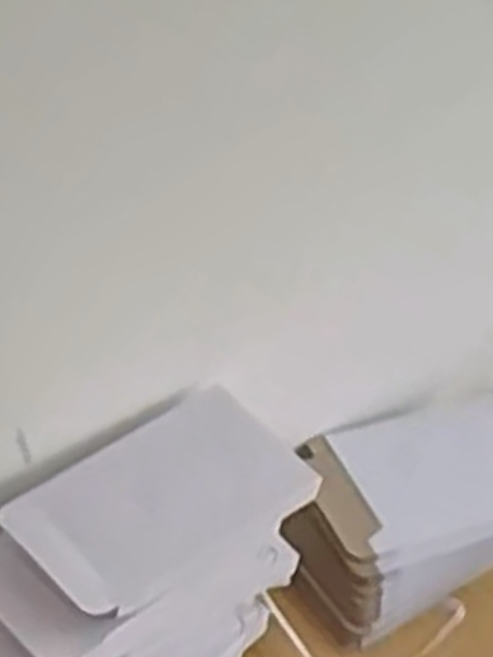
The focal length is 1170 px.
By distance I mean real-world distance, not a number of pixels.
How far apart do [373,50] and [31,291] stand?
8.27 inches

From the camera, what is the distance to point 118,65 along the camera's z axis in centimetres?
53.9

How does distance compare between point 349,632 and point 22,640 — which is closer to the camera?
point 22,640

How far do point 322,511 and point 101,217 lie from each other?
0.248 metres

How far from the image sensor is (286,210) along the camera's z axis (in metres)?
0.625

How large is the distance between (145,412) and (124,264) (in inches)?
3.52

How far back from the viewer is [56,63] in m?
0.518

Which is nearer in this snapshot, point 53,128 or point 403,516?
point 53,128

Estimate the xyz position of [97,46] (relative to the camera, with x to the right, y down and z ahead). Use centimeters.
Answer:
(-6.6, -12.3, 52.9)

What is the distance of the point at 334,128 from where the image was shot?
616mm

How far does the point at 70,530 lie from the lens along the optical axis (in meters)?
0.566

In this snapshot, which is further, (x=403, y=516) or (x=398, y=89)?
(x=403, y=516)

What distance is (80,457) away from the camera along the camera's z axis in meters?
0.609

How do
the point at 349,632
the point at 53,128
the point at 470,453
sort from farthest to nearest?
the point at 470,453, the point at 349,632, the point at 53,128

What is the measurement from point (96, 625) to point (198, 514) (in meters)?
0.078

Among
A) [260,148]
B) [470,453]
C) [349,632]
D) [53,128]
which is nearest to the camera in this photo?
[53,128]

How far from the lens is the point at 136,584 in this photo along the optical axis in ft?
1.795

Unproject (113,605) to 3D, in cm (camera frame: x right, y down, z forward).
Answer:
(-6.2, 12.9, 53.2)

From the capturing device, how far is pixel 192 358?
0.637 m

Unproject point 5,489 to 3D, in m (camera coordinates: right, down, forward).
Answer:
(-0.123, 0.082, 0.586)

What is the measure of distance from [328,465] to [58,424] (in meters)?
0.219

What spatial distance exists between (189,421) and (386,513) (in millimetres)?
178

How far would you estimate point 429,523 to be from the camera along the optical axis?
28.64 inches
